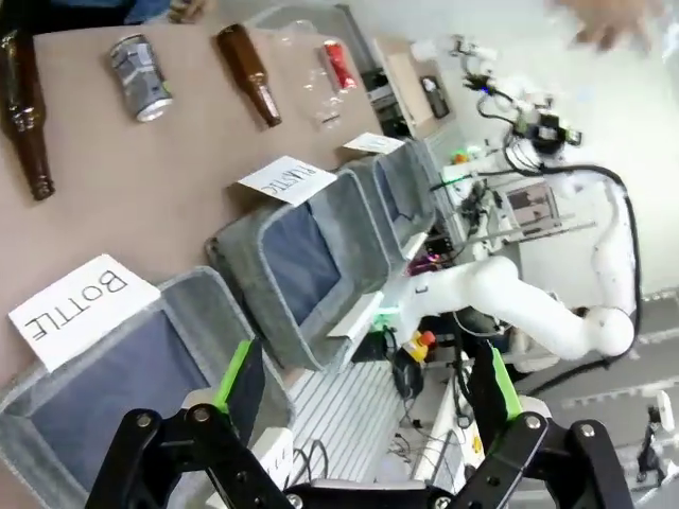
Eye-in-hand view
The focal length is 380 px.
(1) how much behind the point at [241, 242] is the point at [467, 121]
Answer in m.
Solution: ~2.419m
(2) how much behind the point at [467, 214] is the point at [487, 42]
Answer in m.
Solution: ~0.570m
(3) how much behind the point at [85, 246] is the point at [157, 41]
Answer in m.
Solution: ~0.108m
(4) How far is the point at [229, 462] from me, looking through this camera (m)?
Solution: ~0.081m
